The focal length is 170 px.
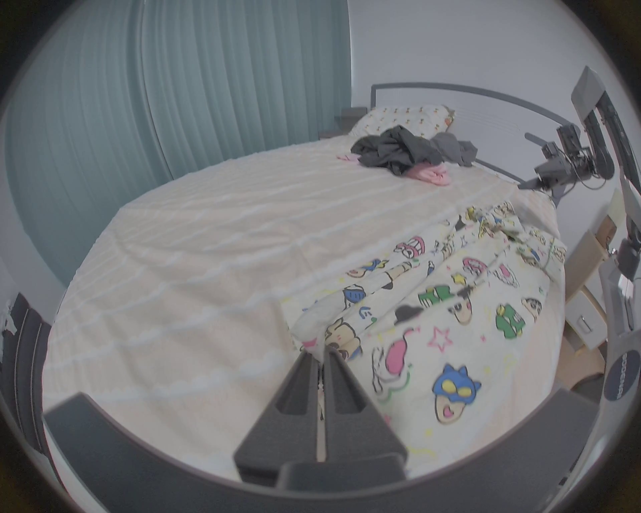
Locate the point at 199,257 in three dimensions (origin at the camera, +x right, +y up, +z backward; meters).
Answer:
(-0.203, -0.002, -0.256)

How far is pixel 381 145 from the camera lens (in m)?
0.525

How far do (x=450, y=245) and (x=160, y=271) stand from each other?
46.8 cm

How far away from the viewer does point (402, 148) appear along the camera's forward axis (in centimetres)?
48.8

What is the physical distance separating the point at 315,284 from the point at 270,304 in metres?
0.058

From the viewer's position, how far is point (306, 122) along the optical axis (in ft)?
4.154

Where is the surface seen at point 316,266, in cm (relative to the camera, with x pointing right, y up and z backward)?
(-0.4, -1.4, -23.1)

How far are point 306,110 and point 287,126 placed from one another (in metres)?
0.240

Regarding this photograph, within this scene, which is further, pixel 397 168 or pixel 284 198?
pixel 397 168

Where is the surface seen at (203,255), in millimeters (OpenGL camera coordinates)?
(-196, 1, -258)

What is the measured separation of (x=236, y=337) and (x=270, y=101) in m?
1.565

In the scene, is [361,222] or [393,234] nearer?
[393,234]

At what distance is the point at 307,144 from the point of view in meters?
1.006

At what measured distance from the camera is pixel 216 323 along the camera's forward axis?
0.172 m

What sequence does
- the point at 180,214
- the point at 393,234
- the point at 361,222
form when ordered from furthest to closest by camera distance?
the point at 180,214
the point at 361,222
the point at 393,234

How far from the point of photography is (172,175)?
952 mm

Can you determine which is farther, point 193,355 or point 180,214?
point 180,214

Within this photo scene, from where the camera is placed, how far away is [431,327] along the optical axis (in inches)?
5.53

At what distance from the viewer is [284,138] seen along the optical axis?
49.77 inches

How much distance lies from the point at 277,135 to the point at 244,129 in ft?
0.888

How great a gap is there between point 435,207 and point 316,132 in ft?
5.108

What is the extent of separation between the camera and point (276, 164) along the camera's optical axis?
672 mm

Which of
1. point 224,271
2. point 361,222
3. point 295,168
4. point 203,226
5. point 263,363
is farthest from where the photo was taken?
point 295,168
